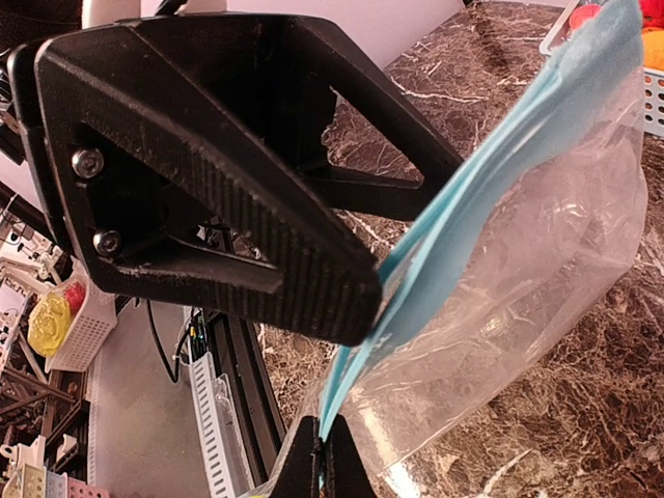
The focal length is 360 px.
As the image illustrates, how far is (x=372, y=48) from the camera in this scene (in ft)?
2.010

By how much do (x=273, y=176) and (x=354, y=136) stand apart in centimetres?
51.9

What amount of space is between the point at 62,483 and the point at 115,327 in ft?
1.393

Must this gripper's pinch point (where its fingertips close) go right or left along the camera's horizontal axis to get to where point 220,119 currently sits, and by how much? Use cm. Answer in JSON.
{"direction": "left", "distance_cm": 1.7}

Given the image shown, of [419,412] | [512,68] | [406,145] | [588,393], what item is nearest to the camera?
[406,145]

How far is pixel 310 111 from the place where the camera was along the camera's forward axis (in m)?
0.110

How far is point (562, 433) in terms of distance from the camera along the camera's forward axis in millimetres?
183

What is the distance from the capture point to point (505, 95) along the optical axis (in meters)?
0.388

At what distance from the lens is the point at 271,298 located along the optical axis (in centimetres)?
6.5

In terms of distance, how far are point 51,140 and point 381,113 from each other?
0.081 m

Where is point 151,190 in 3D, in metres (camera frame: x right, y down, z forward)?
(-0.042, -0.015, 0.081)

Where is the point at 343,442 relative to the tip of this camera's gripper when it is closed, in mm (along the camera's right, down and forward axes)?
(5, -6, -18)

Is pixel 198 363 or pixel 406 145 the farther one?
pixel 198 363

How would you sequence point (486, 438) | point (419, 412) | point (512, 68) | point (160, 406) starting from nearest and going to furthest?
point (486, 438)
point (419, 412)
point (512, 68)
point (160, 406)

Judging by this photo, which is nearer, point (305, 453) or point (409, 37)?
point (305, 453)

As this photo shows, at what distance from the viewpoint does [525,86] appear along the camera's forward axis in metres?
0.375

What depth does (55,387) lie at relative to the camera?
262.3 centimetres

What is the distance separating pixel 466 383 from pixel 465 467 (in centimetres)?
6.6

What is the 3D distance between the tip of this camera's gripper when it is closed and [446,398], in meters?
0.192

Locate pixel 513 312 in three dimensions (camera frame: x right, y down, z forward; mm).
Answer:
(152, 50, 253)

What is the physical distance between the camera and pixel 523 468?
0.186 metres

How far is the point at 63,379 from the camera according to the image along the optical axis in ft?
9.601

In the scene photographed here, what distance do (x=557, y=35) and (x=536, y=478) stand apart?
40.4 cm

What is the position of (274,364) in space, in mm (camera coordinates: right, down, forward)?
(-53, 128, 380)

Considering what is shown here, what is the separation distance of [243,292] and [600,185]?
329mm

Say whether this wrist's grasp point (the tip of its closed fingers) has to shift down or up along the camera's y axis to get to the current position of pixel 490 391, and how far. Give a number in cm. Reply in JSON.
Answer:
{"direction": "down", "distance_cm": 5.4}
